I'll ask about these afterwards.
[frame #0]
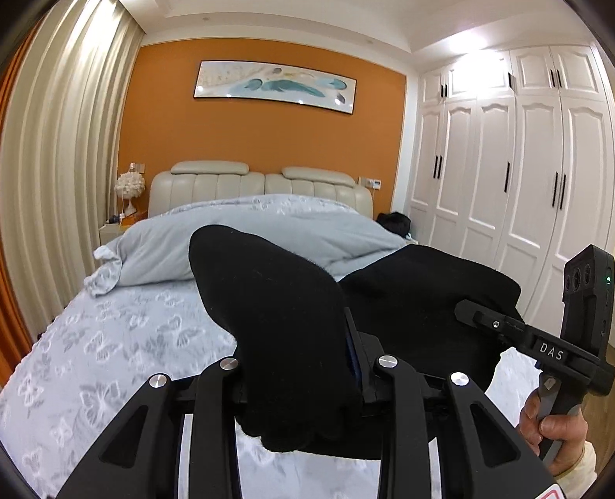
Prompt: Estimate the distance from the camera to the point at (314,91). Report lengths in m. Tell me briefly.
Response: Its depth is about 1.85 m.

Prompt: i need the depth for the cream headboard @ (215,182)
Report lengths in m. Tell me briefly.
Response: Depth: 1.69 m.

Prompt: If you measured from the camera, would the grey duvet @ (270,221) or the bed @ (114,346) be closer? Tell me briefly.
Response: I'd say the bed.

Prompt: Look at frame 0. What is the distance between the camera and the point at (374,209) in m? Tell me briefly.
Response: Around 2.36 m.

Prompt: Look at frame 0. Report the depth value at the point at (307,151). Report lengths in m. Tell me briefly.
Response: Looks like 2.02 m.

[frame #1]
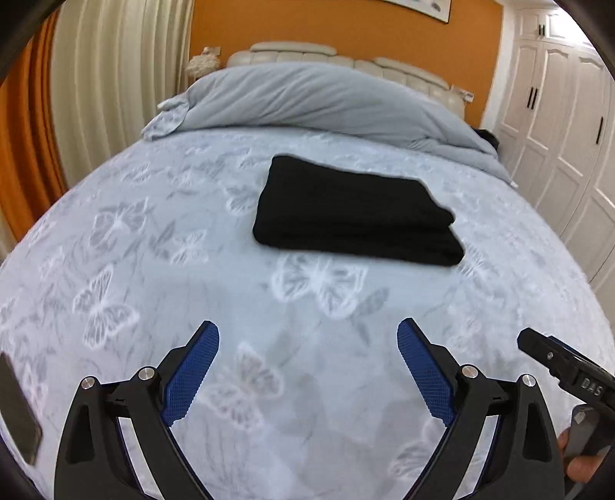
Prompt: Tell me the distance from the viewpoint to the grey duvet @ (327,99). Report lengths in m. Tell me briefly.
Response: It's roughly 0.68 m from the lens.

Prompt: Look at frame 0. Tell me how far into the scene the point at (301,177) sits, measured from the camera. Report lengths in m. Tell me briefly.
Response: 1.89 m or so.

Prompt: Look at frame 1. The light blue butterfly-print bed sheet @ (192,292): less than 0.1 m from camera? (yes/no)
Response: No.

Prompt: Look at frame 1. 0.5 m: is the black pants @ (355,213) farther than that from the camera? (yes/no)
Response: No.

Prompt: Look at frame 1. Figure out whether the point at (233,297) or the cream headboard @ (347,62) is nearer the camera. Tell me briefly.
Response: It's the point at (233,297).

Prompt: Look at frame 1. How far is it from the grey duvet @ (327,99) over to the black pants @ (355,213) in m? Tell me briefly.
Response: Roughly 0.61 m in a straight line.

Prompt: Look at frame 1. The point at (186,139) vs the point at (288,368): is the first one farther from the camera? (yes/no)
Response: Yes.

